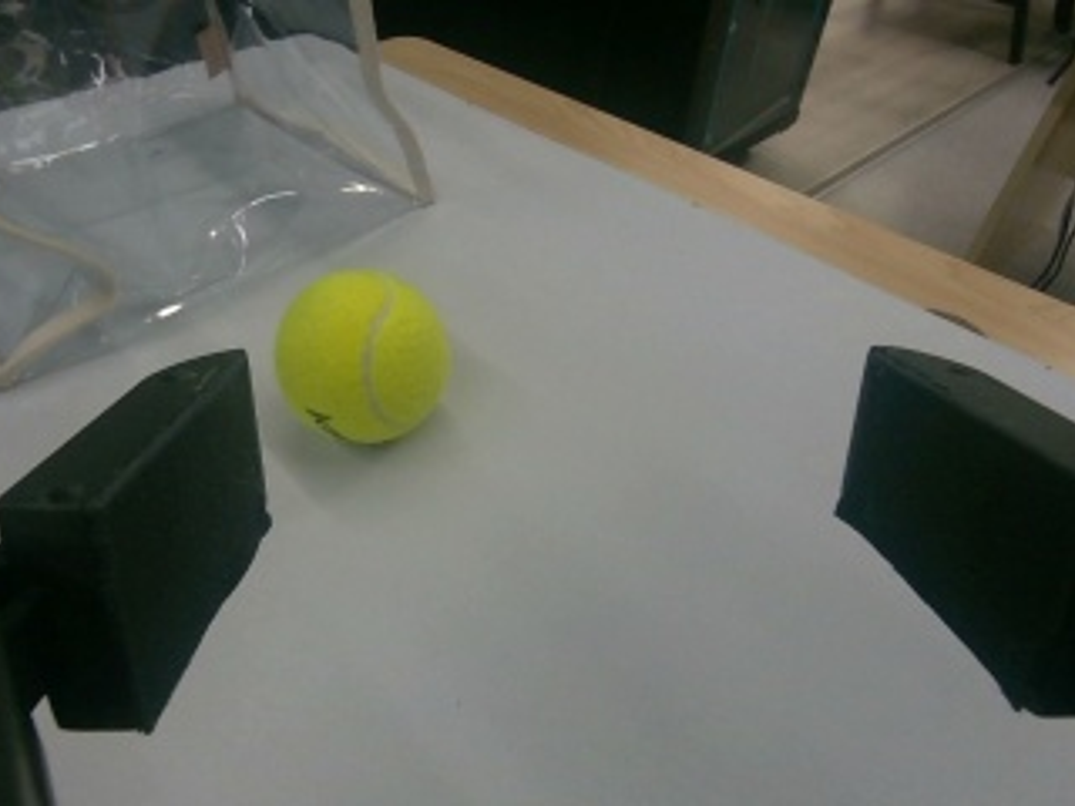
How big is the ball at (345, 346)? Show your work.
True span ≈ 6.6 cm
Opposite edges: (283, 315), (442, 394)
Span in pixels = √((442 - 283)² + (394 - 315)²) = 178 px
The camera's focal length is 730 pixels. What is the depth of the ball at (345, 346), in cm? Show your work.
Depth = focal length · true span / span in pixels = 730 · 6.6 / 178 = 27.1 cm
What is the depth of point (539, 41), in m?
1.480
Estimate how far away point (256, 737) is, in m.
0.213
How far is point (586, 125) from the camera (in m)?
0.558
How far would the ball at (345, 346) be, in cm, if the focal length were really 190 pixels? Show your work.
Depth = focal length · true span / span in pixels = 190 · 6.6 / 178 = 7.0 cm
